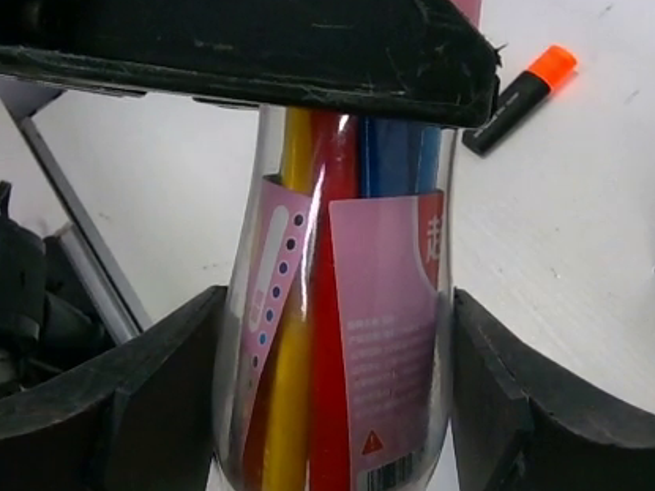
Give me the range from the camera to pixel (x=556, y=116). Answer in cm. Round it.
45 cm.

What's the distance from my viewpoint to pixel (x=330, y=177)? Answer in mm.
107 mm.

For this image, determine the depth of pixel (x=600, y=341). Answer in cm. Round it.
38 cm.

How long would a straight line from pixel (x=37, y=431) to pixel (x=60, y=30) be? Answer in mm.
62 mm.

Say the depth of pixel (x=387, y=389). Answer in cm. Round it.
11 cm.

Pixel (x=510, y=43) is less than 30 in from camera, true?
Yes.

